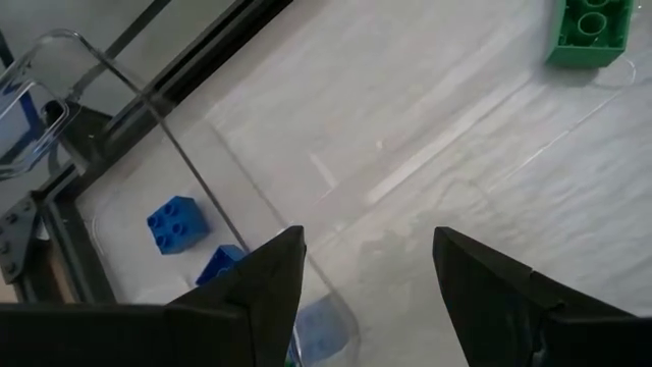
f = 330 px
Question: How far back from the lens is the spot at 556,232 (cm)? Leave out the unit.
Answer: 19.1

Question: How far does the spot at 323,297 lie from the point of view of this shot (cm)? Leave out the unit.
Answer: 22.7

Question: Camera-to-spot at 496,344 range (cm)? Leave out the unit.
Answer: 7.0

Question: Give me the depth of the spot at 505,102. Measure in cm. Leave out the unit.
Answer: 20.9

Question: How far is the spot at 367,331 from where the picture was taken (cm)? Leave out the unit.
Answer: 21.5

Question: Compute the depth of the spot at 416,300 in camera coordinates. Measure in cm. Leave out the unit.
Answer: 20.9

